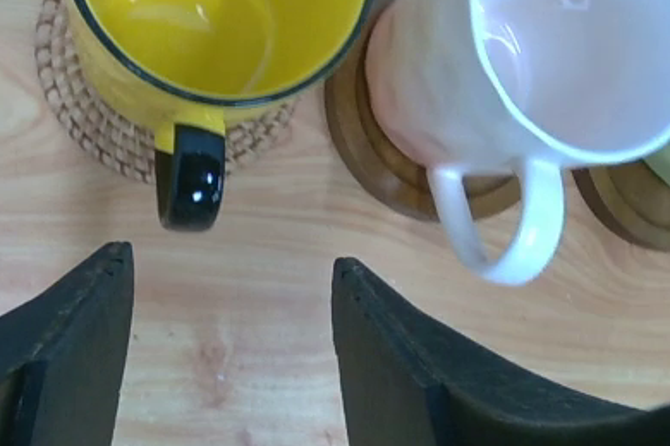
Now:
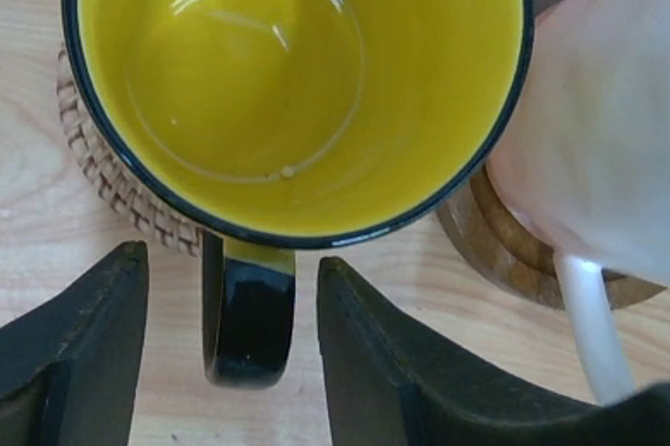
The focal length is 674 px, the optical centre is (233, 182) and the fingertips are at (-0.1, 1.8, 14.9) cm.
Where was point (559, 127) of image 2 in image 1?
[412, 56]
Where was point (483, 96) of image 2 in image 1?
[346, 14]
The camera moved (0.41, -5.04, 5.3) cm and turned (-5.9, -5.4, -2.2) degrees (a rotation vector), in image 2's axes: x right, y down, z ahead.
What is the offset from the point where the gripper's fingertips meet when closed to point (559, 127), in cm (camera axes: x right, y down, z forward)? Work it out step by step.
Match in image 1: (412, 56)
Lens distortion: small
Corrected for the turn = (412, 56) rotated by (5.9, 5.4, 2.2) degrees = (494, -14)
Disparity in y = -14 - 127 = -141 px
Pixels from centre = -14 - 182 = -196 px
Depth = (focal length * move down - pixels from centre * move ahead) / disparity = (674 * (-5.04) - (-196) * 5.3) / (-141) = (-3396.96 - (-1038.8)) / (-141) = -2358.16 / (-141) = 16.7 cm
Right of the camera = (x - centre x) * depth / focal length = (559 - 233) * 16.7 / 674 = 8.1 cm
Down from the camera = (y - centre y) * depth / focal length = (127 - 182) * 16.7 / 674 = -1.4 cm
Offset = (right, down, depth) - fingertips = (8.1, -1.4, 16.7) - (-0.1, 1.8, 14.9) = (8.2, -3.2, 1.8) cm
Between the fingers? no
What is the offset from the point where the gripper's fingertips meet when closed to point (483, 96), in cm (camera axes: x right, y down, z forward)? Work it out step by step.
Match in image 1: (346, 14)
Lens distortion: small
Corrected for the turn = (346, 14) rotated by (5.9, 5.4, 2.2) degrees = (426, -60)
Disparity in y = -60 - 96 = -156 px
Pixels from centre = -60 - 182 = -242 px
Depth = (focal length * move down - pixels from centre * move ahead) / disparity = (674 * (-5.04) - (-242) * 5.3) / (-156) = (-3396.96 - (-1282.6)) / (-156) = -2114.36 / (-156) = 13.6 cm
Right of the camera = (x - centre x) * depth / focal length = (483 - 233) * 13.6 / 674 = 5.0 cm
Down from the camera = (y - centre y) * depth / focal length = (96 - 182) * 13.6 / 674 = -1.7 cm
Offset = (right, down, depth) - fingertips = (5.0, -1.7, 13.6) - (-0.1, 1.8, 14.9) = (5.1, -3.5, -1.3) cm
Between the fingers? no
